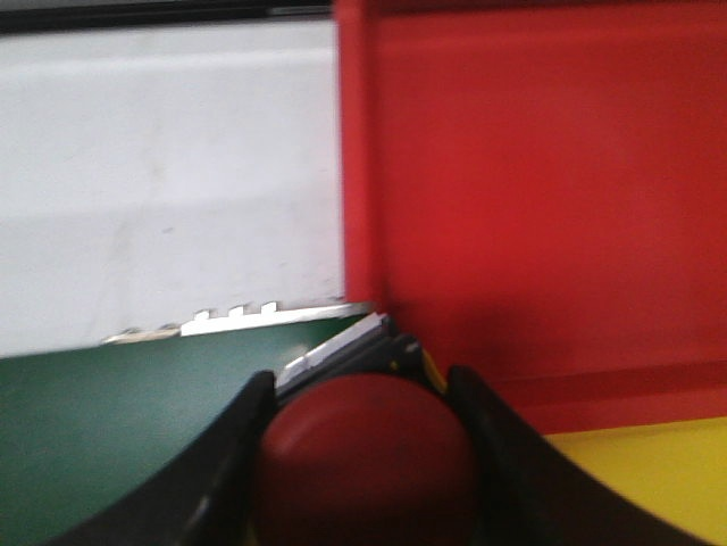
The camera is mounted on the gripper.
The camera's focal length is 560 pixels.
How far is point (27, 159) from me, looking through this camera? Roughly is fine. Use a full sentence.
In this image, the depth of point (27, 159) is roughly 31 centimeters.
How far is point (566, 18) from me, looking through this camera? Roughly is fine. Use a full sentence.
In this image, the depth of point (566, 18) is roughly 33 centimeters.
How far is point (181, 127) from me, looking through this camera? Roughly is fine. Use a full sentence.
In this image, the depth of point (181, 127) is roughly 32 centimeters.
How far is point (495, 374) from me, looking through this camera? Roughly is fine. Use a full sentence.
In this image, the depth of point (495, 374) is roughly 30 centimeters.
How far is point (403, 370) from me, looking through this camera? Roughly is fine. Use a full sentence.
In this image, the depth of point (403, 370) is roughly 12 centimeters.
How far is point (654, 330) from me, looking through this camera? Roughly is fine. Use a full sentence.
In this image, the depth of point (654, 330) is roughly 30 centimeters.
